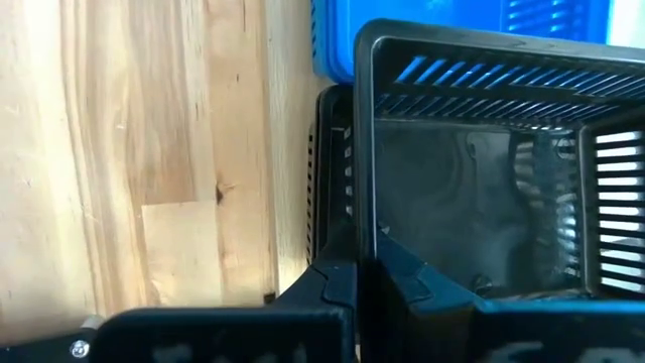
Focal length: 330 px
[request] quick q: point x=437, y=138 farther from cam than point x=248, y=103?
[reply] No.
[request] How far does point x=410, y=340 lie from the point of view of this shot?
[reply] About 60 millimeters.
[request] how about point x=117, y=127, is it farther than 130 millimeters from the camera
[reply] Yes.
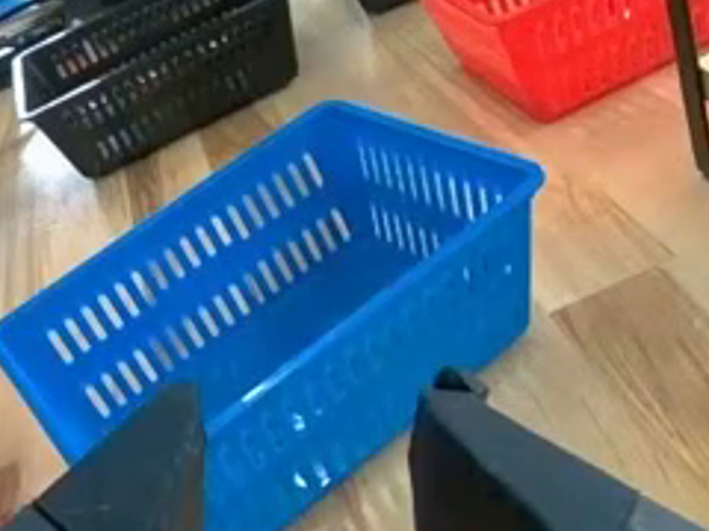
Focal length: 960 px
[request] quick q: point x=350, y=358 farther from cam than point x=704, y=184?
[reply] No.
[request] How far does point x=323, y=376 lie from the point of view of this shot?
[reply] About 260 millimeters.
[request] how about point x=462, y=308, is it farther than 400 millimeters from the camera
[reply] No.
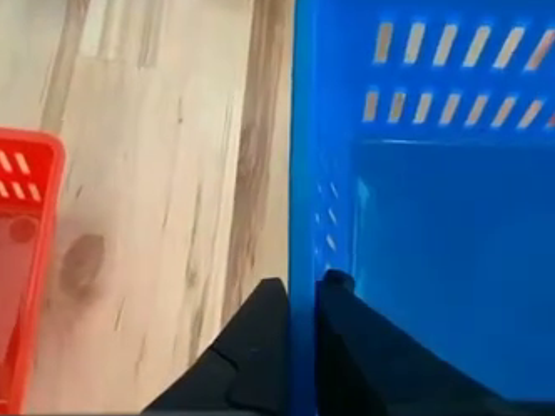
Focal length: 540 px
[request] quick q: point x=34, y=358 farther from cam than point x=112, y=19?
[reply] No.
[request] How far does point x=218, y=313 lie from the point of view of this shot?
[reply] About 247 millimeters.
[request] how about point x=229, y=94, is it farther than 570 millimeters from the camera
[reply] No.
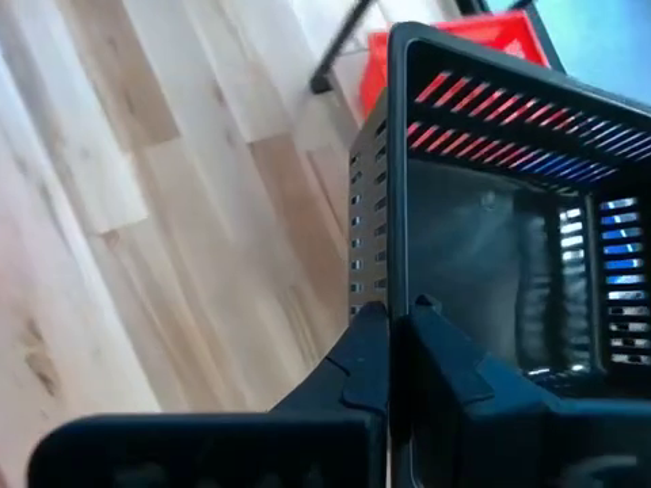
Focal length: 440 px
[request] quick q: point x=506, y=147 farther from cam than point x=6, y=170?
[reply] No.
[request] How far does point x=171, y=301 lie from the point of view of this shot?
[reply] About 320 millimeters.
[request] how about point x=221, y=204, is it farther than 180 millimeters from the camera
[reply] Yes.
